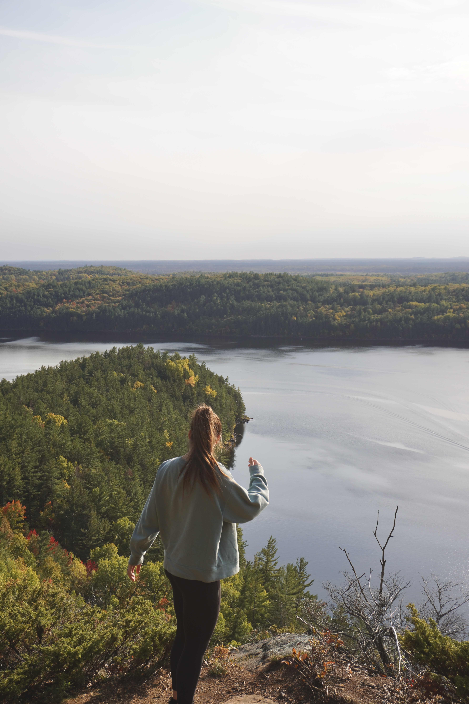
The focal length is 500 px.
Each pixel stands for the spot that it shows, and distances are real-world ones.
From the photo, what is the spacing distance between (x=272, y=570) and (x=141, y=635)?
13298 millimetres

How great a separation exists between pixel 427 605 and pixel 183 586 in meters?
14.2

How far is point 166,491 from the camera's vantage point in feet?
8.42

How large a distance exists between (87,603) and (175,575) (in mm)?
4483

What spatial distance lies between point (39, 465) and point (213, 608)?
18739 millimetres

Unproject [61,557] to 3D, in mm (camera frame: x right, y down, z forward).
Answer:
(-5028, 5977, 14438)

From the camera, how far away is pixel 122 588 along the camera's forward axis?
11977 mm

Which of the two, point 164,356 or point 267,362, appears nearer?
point 164,356

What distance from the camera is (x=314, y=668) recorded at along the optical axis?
3.46 meters

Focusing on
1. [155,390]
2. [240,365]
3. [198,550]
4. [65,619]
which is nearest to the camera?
[198,550]

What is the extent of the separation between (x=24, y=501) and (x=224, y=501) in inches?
727

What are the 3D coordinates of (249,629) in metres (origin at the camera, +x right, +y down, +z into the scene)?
(0.38, 6.85, 12.26)

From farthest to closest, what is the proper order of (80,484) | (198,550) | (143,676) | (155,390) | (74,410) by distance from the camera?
(155,390) → (74,410) → (80,484) → (143,676) → (198,550)

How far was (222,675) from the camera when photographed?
151 inches

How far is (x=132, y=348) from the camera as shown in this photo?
45.4 m

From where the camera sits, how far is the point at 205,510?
98.1 inches

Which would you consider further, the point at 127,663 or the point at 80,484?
the point at 80,484

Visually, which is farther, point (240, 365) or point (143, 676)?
point (240, 365)

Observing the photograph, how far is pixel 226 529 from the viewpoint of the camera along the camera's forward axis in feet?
8.43

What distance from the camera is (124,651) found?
12.5 ft

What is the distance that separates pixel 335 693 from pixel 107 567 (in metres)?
11.3

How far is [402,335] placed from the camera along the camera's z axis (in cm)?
7588

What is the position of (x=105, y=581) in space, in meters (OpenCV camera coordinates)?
(-3.32, 5.90, 12.80)
